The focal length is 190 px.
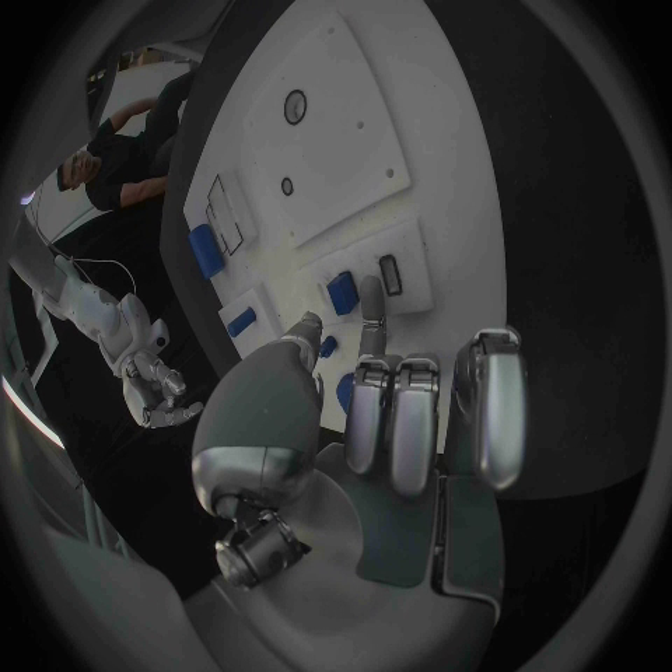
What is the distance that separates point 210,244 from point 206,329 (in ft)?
1.08

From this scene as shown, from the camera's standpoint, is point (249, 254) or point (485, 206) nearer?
point (485, 206)

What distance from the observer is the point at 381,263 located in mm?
127

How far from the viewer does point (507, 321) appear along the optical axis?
10.5 cm

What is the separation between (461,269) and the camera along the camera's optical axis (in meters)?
0.11

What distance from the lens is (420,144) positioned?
8.5 cm

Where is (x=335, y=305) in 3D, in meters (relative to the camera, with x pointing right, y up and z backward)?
(-0.003, 0.019, -0.144)

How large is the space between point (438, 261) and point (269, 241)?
6.32 inches

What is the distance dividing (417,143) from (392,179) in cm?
2.5

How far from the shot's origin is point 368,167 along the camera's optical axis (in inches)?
3.93

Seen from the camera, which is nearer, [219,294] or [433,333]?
[433,333]

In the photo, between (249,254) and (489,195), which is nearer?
(489,195)

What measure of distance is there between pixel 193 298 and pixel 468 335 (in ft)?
1.91

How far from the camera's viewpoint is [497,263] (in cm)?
9.2

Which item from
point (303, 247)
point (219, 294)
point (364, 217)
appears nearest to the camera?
point (364, 217)

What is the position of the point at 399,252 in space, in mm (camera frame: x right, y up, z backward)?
(39, 44, -117)

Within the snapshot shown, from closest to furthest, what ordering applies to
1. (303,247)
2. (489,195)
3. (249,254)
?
1. (489,195)
2. (303,247)
3. (249,254)

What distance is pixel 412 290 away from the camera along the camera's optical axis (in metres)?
0.12

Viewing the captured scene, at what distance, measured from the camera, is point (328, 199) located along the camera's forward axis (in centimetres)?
12.3

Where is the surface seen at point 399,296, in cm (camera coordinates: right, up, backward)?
(4.3, 2.3, -13.2)

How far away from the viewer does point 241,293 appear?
0.850ft

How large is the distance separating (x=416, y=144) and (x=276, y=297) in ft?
0.62

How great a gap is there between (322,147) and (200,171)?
0.22 m
